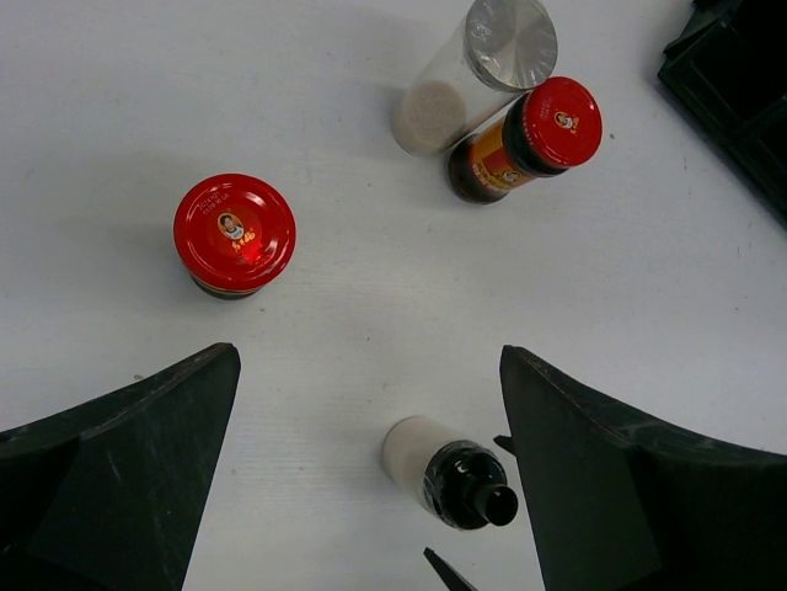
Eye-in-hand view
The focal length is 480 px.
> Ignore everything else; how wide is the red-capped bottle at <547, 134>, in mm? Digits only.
54
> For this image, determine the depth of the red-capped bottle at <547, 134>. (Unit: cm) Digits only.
34.2
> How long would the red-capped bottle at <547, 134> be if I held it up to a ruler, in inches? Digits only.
5.6
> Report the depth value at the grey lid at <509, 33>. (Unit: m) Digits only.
0.312
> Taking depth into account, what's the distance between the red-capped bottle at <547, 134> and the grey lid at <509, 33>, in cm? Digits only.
7.2
